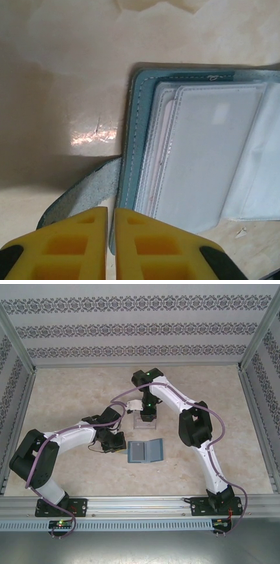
[request] Estimate the left/right move needed to align the gripper with the wallet at pixel 129,157. [cm] Leave out the unit. Use signs: + is right.
[reply] 0.8
[request] Along the approach direction, how far is the wallet at pixel 129,157 past the fingertips, in cm? Leave out the unit.
[reply] 2.9
